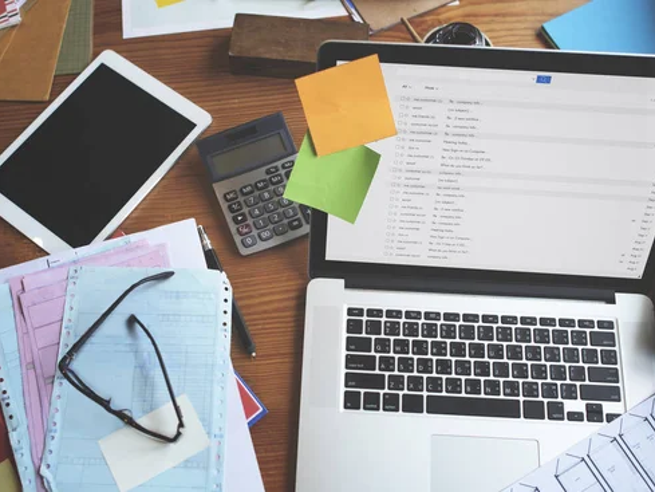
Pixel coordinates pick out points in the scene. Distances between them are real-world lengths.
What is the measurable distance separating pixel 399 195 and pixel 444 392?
0.22 meters

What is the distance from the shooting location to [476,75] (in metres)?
0.68

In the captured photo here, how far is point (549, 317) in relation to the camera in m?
0.78

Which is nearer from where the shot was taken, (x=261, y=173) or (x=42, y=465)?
(x=42, y=465)

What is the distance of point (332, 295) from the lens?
0.79 meters

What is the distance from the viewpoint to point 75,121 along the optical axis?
0.88m

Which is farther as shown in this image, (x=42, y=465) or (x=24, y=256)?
(x=24, y=256)

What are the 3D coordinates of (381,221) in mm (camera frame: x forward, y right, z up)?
(750, 57, 26)

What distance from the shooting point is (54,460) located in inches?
28.0

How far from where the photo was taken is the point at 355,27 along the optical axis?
0.89m

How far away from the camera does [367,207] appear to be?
743 millimetres

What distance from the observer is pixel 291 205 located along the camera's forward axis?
0.84 m

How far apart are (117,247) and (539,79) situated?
1.60ft

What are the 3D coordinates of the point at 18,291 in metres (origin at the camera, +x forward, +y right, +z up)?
(0.77, -0.33, -0.05)

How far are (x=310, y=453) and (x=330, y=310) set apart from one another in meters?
0.15

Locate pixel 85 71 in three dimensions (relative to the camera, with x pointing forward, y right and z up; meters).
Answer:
(0.91, -0.31, 0.22)

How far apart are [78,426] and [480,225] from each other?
18.2 inches

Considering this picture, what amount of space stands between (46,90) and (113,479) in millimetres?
492

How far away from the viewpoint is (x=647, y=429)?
738 mm

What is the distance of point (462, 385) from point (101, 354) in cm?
38
